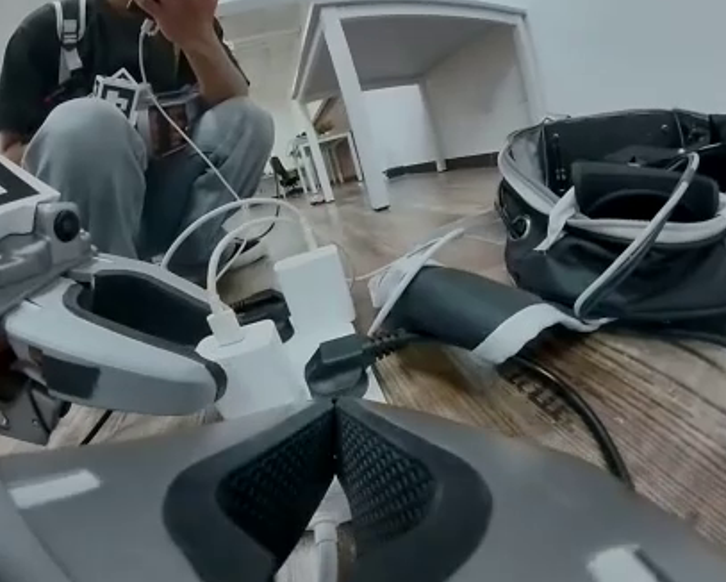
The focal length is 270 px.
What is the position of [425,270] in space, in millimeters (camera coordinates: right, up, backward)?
(33, 11, -141)

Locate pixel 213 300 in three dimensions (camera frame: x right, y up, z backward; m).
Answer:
(-0.077, -0.006, -0.126)

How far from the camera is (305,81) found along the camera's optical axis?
3.843 ft

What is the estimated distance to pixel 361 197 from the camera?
5.205ft

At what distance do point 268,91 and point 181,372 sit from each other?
19.193 ft

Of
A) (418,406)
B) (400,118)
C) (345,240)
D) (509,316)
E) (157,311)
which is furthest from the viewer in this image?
(400,118)

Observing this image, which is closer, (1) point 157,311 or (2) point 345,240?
(1) point 157,311

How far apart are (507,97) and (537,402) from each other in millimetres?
1667

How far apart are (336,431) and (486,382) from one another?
0.117m

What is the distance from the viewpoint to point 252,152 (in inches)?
16.64

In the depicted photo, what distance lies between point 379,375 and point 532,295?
0.406 feet

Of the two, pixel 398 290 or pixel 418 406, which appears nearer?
pixel 398 290

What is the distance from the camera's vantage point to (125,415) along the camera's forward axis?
0.664ft

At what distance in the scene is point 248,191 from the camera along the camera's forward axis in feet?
1.596

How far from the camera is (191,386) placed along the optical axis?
9.8 centimetres

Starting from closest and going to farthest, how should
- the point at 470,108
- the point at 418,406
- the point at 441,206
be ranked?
1. the point at 418,406
2. the point at 441,206
3. the point at 470,108

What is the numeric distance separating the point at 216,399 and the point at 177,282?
82 millimetres

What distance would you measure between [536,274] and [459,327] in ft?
0.429

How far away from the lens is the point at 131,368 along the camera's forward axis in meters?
0.082

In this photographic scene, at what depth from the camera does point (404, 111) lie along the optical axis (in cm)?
210.2

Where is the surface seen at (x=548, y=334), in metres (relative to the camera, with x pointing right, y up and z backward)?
(0.145, -0.036, -0.189)

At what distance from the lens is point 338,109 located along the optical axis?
3.517 metres

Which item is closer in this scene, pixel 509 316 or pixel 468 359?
pixel 509 316
